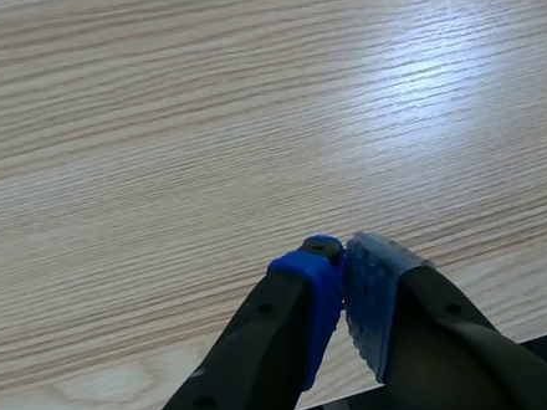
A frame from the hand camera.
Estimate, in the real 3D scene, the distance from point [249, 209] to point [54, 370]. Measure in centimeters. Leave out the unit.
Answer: 9.8
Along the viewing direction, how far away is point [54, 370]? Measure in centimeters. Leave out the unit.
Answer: 18.9
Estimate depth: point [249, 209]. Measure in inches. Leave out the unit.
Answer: 8.0
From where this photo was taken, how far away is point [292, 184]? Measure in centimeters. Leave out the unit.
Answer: 20.4
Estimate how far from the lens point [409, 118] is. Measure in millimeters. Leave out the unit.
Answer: 209
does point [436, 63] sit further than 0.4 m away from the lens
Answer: no
